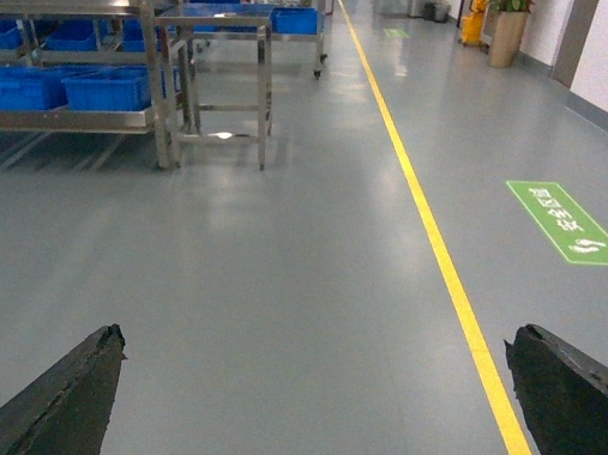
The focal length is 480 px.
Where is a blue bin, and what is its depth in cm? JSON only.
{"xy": [114, 89], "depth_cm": 229.3}
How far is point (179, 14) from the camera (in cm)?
232.2
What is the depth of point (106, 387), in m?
0.091
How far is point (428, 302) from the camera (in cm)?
165.9
